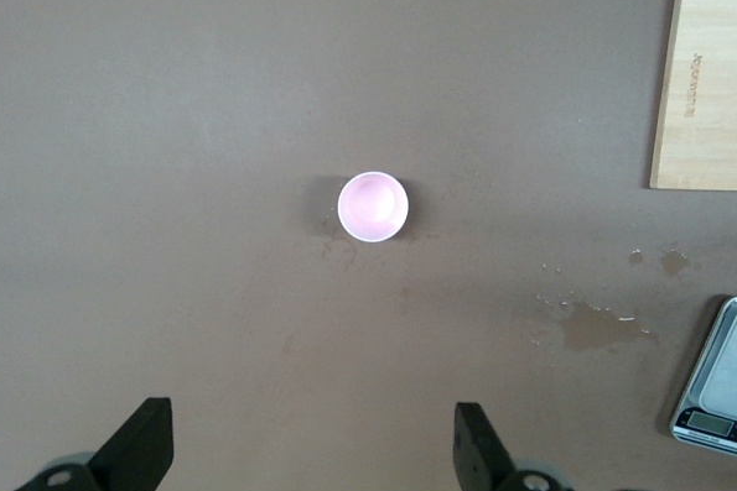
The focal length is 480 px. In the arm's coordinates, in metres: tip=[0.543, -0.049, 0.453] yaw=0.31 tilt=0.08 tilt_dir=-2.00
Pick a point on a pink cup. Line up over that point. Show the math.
Pink cup: pixel (372, 202)
Going straight down, the gripper lands at: (354, 244)
Gap right in the image ≈ 0.023 m
Gap up in the image ≈ 0.056 m
Image right, in the arm's axes = (cos(yaw), sin(yaw)) = (cos(0.31), sin(0.31)) = (0.952, 0.305)
Image up, in the arm's axes = (-sin(yaw), cos(yaw)) = (-0.305, 0.952)
Move = gap right * image right + gap up * image up = 0.023 * (0.952, 0.305) + 0.056 * (-0.305, 0.952) = (0.005, 0.060) m
Target = tip + move = (0.543, -0.049) + (0.005, 0.060) = (0.548, 0.011) m
Length of the move = sqrt(0.005^2 + 0.060^2) = 0.060 m
Already lined up (within 0.02 m)? 0.060 >= 0.02, so no
